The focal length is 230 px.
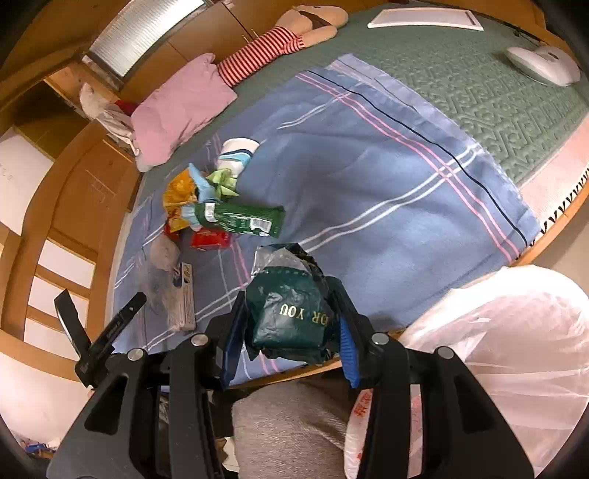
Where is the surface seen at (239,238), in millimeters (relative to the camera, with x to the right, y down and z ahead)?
(-90, 0, 383)

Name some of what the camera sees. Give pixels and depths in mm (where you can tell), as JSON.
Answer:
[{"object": "green mattress", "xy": [479, 92]}, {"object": "translucent white trash bag", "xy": [497, 350]}, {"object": "crumpled dark green bag", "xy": [291, 313], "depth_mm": 99}]

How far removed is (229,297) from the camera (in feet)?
1.12

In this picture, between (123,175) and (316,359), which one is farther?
(123,175)

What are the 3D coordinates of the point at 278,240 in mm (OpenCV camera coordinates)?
(-20, 2, 337)

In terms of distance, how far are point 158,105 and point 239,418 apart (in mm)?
1163

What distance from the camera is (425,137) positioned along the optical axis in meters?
0.28

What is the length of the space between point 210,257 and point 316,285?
1.107 feet

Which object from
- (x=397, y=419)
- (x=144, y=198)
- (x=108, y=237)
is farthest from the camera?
(x=144, y=198)

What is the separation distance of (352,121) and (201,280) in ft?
1.34

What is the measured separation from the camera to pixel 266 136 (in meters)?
0.48

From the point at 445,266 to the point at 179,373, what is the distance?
256 mm

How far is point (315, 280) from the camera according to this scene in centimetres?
10.9

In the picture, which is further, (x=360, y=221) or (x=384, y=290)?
(x=360, y=221)

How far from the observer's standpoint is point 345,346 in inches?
3.20

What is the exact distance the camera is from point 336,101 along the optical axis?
42.3 cm

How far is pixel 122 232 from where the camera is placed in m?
0.76

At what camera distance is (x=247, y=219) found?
1.093 ft
